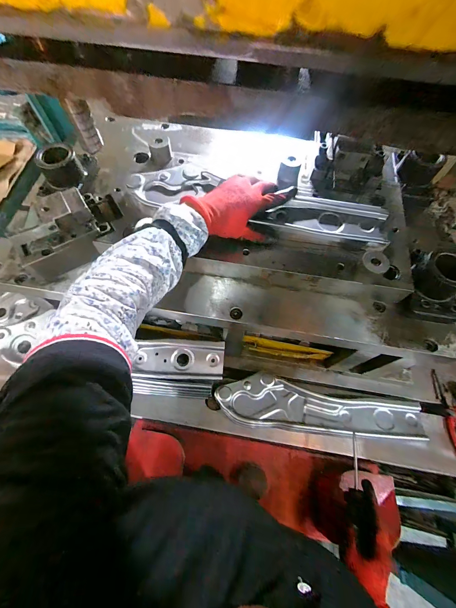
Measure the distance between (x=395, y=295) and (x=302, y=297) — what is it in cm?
16.1

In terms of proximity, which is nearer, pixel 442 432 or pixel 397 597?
pixel 442 432

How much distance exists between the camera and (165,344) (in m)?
0.55

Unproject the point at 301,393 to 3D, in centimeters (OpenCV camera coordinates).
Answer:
(16.0, 19.7, 59.5)

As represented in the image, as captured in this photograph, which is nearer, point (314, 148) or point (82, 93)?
point (82, 93)

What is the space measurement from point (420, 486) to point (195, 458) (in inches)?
27.99

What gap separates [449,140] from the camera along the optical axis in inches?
8.95

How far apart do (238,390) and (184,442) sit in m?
0.18

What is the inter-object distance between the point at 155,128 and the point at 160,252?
0.50 metres

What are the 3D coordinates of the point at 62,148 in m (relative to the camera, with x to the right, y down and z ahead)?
(-0.320, -0.302, 0.526)

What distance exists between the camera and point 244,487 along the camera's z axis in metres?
0.53

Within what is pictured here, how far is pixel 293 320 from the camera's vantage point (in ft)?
1.91

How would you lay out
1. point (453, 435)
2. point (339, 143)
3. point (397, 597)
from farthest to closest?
1. point (397, 597)
2. point (453, 435)
3. point (339, 143)

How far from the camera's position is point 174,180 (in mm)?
487

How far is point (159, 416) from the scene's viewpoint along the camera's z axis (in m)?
0.62

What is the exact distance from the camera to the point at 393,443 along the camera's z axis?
0.63 meters

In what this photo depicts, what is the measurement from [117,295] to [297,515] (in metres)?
0.61

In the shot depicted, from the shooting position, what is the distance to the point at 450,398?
25.68 inches

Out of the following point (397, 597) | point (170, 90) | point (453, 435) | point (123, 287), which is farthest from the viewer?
point (397, 597)

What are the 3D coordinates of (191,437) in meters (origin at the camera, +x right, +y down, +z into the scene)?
(-0.085, 0.308, 0.628)

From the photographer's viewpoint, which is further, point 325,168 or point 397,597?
point 397,597

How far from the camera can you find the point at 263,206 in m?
0.42

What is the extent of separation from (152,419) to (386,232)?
0.61 metres
